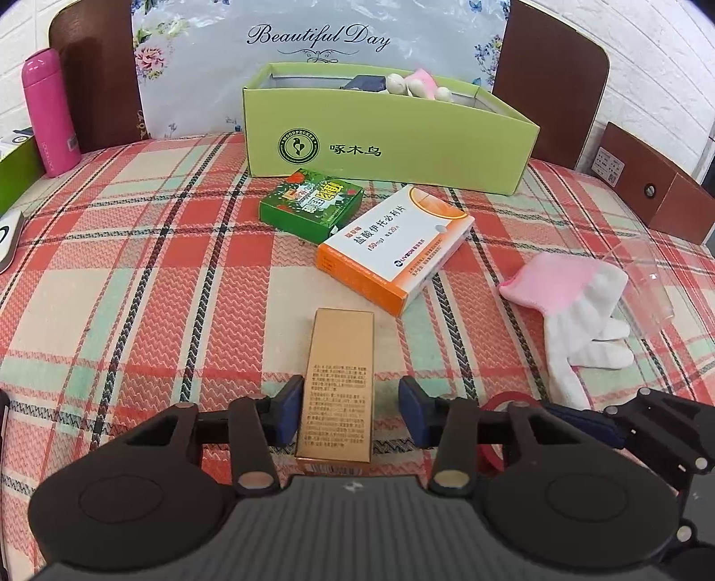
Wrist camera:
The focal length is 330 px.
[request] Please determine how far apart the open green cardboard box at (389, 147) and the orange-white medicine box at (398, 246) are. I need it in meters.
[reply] Roughly 0.119 m.
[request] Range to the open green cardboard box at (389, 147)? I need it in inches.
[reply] Depth: 10.8 in.
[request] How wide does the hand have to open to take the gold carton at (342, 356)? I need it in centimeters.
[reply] 2.9 cm or so.
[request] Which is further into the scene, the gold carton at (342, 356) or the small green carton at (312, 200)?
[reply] That's the small green carton.
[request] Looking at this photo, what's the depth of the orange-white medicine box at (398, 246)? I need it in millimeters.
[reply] I'd estimate 215 mm.
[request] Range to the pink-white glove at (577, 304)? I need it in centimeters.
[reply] Maybe 18.5 cm.
